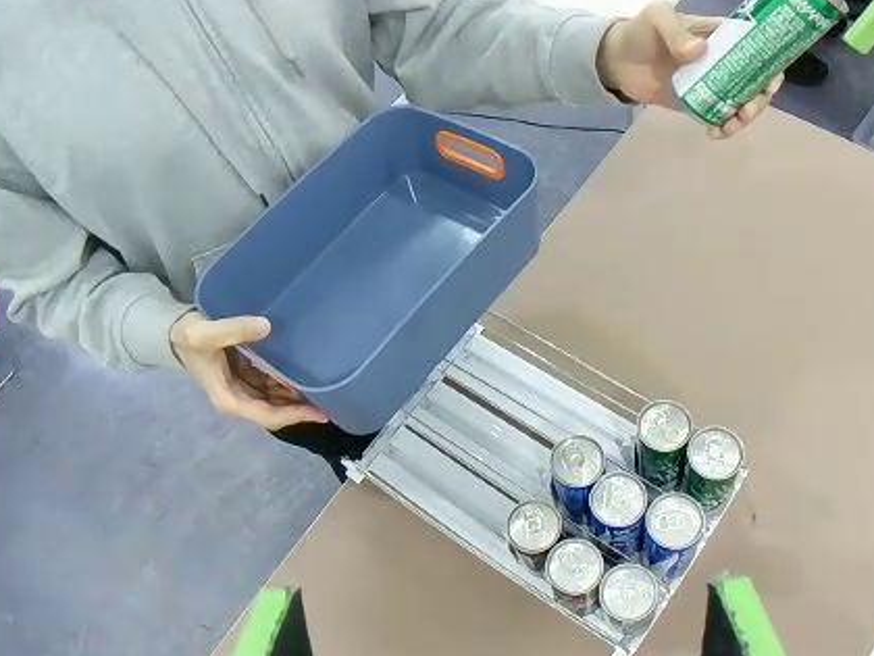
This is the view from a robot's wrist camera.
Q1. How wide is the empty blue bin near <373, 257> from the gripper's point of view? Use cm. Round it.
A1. Somewhere near 29 centimetres.

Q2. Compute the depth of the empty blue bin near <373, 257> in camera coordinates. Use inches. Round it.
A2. Close to 28 inches.

